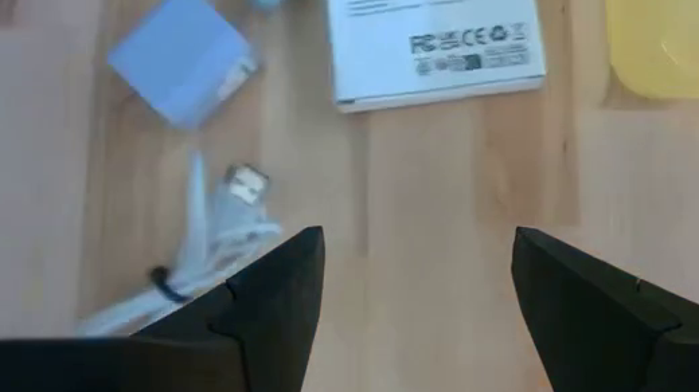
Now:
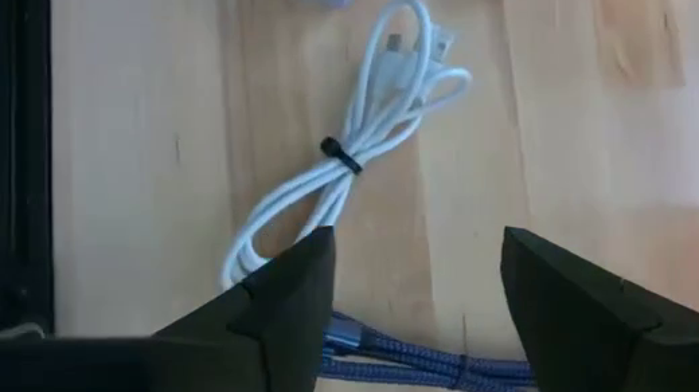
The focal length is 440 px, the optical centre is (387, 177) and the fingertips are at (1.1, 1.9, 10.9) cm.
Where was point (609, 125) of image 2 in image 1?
[476, 264]
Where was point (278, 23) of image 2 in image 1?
[139, 145]
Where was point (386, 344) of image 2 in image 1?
out of view
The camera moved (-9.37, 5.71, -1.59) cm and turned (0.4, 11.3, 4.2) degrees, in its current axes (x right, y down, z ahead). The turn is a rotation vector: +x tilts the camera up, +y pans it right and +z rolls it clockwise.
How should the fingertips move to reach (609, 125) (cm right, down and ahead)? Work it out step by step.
Same point in image 1: (476, 264)
Lens distortion: small
With the camera's turn undone = (476, 264) rotated by (-0.4, -11.3, -4.2) degrees = (394, 262)
Shift in x = 394 - 609 = -215 px
Pixels from centre = 394 - 387 = 7 px
Depth = (focal length * move right - pixels from centre * move ahead) / shift = (440 * (-9.37) - 7 * (-1.59)) / (-215) = (-4122.8 - (-11.13)) / (-215) = -4111.67 / (-215) = 19.1 cm
Right of the camera = (x - centre x) * depth / focal length = (609 - 387) * 19.1 / 440 = 9.6 cm
Down from the camera = (y - centre y) * depth / focal length = (125 - 177) * 19.1 / 440 = -2.3 cm
Offset = (right, down, depth) - fingertips = (9.6, -2.3, 19.1) - (1.1, 1.9, 10.9) = (8.5, -4.2, 8.2) cm
Between the fingers? no
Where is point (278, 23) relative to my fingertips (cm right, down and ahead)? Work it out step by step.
Same point in image 1: (139, 145)
Lens distortion: small
With the camera's turn undone = (139, 145) rotated by (-0.4, -11.3, -4.2) degrees = (7, 168)
Shift in x = 7 - 278 = -271 px
Pixels from centre = 7 - 387 = -380 px
Depth = (focal length * move right - pixels from centre * move ahead) / shift = (440 * (-9.37) - (-380) * (-1.59)) / (-271) = (-4122.8 - 604.2) / (-271) = -4727 / (-271) = 17.4 cm
Right of the camera = (x - centre x) * depth / focal length = (278 - 387) * 17.4 / 440 = -4.3 cm
Down from the camera = (y - centre y) * depth / focal length = (23 - 177) * 17.4 / 440 = -6.1 cm
Offset = (right, down, depth) - fingertips = (-4.3, -6.1, 17.4) - (1.1, 1.9, 10.9) = (-5.4, -8.0, 6.5) cm
Between the fingers? no
